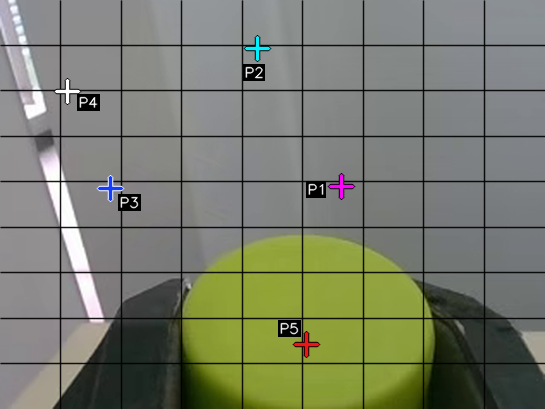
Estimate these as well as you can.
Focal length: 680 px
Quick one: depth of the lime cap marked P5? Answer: 7.6 cm
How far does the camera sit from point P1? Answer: 86.2 cm
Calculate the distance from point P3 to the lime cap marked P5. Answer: 82.8 cm
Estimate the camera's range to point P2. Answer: 81.4 cm
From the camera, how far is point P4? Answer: 83.7 cm
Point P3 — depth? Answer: 87.4 cm
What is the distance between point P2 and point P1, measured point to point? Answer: 20.0 cm
